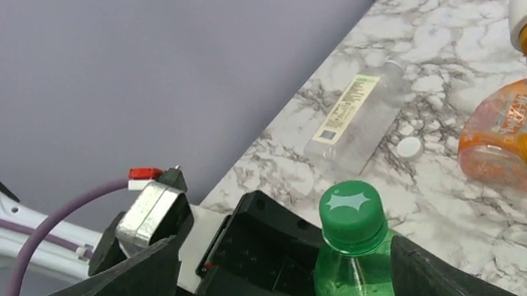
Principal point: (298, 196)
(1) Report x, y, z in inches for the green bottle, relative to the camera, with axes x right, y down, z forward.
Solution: (1.2, 1.9, 8.4)
